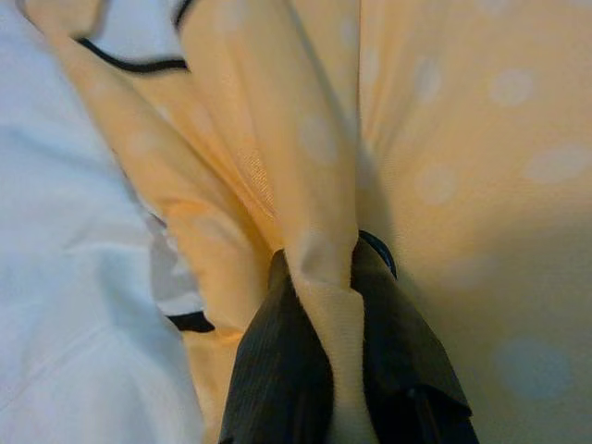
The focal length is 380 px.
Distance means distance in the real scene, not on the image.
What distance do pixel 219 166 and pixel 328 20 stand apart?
0.049 meters

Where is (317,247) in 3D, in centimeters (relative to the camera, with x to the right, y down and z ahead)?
(0.3, 0.4, 6.7)

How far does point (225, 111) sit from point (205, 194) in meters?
0.023

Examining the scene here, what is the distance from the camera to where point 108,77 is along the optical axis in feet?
0.440

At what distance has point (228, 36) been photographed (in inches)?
3.65

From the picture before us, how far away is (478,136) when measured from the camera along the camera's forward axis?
88 millimetres

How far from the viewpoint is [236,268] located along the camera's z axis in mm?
93

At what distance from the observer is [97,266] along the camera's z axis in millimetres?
133

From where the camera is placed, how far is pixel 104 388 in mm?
120

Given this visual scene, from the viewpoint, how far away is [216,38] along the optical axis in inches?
3.75

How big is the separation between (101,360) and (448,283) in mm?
111

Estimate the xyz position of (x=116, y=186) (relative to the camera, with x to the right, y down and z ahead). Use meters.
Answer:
(-0.066, -0.013, 0.133)

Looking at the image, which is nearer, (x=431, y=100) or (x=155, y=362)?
(x=431, y=100)

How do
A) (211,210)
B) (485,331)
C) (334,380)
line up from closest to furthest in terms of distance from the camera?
1. (334,380)
2. (485,331)
3. (211,210)

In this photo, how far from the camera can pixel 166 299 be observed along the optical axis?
0.385ft

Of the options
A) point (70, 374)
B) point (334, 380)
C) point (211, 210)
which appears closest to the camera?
point (334, 380)

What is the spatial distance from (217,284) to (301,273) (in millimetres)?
38

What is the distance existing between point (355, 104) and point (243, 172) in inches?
1.31

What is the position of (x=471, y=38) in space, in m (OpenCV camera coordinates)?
(0.042, -0.046, 0.092)

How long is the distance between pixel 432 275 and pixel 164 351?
0.274ft

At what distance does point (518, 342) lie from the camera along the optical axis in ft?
0.244

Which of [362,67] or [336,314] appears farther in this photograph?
[362,67]
